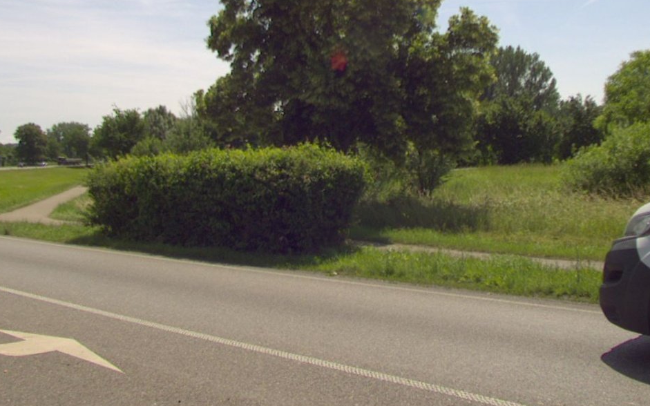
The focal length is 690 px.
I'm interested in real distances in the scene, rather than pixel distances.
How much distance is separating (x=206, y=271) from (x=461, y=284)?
13.5ft

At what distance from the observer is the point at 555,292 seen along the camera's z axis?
8.79m

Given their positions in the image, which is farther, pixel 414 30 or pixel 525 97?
pixel 525 97

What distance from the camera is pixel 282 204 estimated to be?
1298 cm

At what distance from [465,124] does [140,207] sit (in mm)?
9397

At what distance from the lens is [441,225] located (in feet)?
56.4

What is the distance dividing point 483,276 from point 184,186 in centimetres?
698

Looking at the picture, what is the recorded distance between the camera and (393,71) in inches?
781

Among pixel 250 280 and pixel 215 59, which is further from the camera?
pixel 215 59

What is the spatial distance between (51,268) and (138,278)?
6.68ft

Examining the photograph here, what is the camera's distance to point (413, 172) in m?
28.6

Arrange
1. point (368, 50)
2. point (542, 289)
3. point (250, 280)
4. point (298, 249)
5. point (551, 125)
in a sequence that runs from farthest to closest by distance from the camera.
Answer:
point (551, 125), point (368, 50), point (298, 249), point (250, 280), point (542, 289)

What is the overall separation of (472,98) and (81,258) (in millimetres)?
12334

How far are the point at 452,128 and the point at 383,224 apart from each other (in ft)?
11.9

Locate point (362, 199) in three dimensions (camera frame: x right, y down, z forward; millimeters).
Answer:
(696, -79, 12807)

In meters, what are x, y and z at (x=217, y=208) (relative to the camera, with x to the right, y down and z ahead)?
(-2.11, 0.09, 13.59)

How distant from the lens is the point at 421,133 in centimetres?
1942

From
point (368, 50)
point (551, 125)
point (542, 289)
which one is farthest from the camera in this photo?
point (551, 125)

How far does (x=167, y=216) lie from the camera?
15.1 metres

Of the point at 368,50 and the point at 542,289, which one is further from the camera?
the point at 368,50

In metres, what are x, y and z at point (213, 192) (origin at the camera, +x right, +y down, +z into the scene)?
(-2.19, -0.22, 13.55)

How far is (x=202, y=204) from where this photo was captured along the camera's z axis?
1392 cm

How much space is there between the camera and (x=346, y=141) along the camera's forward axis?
69.4 feet
